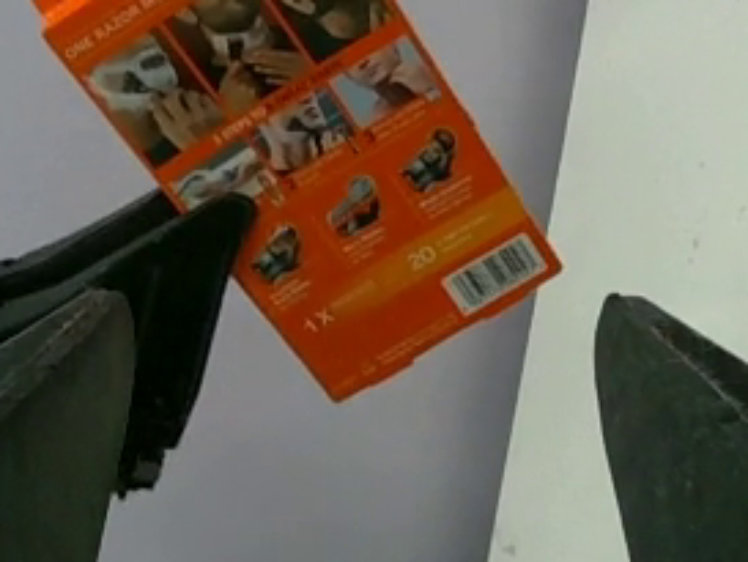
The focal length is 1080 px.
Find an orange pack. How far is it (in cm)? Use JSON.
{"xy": [234, 31], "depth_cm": 34.2}
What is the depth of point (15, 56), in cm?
74.9
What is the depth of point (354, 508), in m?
0.782
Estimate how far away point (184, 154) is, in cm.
35.7
